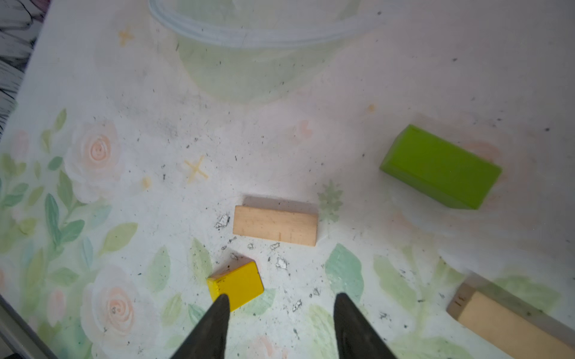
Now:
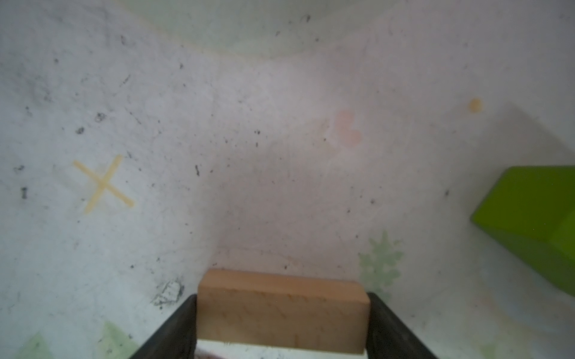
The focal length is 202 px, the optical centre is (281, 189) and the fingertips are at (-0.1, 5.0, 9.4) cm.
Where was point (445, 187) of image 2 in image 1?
[361, 152]
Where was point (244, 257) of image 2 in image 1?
[258, 199]
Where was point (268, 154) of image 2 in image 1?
[267, 146]
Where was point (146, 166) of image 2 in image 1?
[214, 158]
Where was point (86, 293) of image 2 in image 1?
[186, 223]
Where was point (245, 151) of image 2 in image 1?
[257, 146]
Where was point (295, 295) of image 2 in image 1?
[279, 211]
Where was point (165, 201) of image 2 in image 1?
[221, 174]
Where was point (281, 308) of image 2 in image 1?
[272, 218]
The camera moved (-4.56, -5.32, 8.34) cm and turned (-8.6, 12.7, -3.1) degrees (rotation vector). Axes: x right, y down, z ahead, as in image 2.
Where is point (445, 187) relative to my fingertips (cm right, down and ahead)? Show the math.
Same point in image 1: (361, 152)
Lens distortion: small
Corrected for the turn = (361, 152) rotated by (8.6, -12.7, 3.1) degrees = (317, 126)
Disparity in x = 317 - 445 = -128 px
Pixels from centre = 317 - 281 = 36 px
Depth = (focal length * move right - pixels from centre * move ahead) / disparity = (202 * (-4.56) - 36 * 8.34) / (-128) = (-921.12 - 300.24) / (-128) = -1221.36 / (-128) = 9.5 cm
Right of the camera = (x - centre x) * depth / focal length = (445 - 281) * 9.5 / 202 = 7.7 cm
Down from the camera = (y - centre y) * depth / focal length = (187 - 189) * 9.5 / 202 = -0.1 cm
From the fingertips = (right, down, depth) - fingertips = (7.7, -0.1, 9.5) - (-0.1, 5.0, 9.4) = (7.8, -5.1, 0.1) cm
Between the fingers? no
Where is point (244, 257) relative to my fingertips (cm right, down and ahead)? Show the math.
Same point in image 1: (258, 199)
Lens distortion: small
Corrected for the turn = (258, 199) rotated by (8.6, -12.7, 3.1) degrees = (211, 166)
Disparity in y = 166 - 257 = -91 px
Pixels from centre = 166 - 189 = -23 px
Depth = (focal length * move down - pixels from centre * move ahead) / disparity = (202 * (-5.32) - (-23) * 8.34) / (-91) = (-1074.64 - (-191.82)) / (-91) = -882.82 / (-91) = 9.7 cm
Right of the camera ~ -1.8 cm
Down from the camera ~ 3.0 cm
From the fingertips = (right, down, depth) - fingertips = (-1.8, 3.0, 9.7) - (-0.1, 5.0, 9.4) = (-1.7, -2.0, 0.3) cm
Between the fingers? maybe
